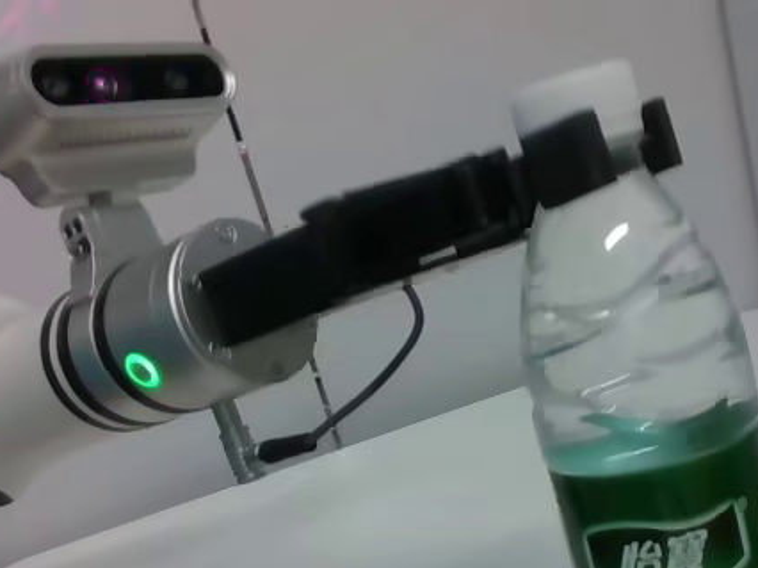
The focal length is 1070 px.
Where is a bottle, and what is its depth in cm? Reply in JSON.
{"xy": [636, 348], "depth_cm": 27.3}
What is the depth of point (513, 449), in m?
0.667
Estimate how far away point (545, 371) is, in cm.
28.5
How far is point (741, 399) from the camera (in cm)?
28.0
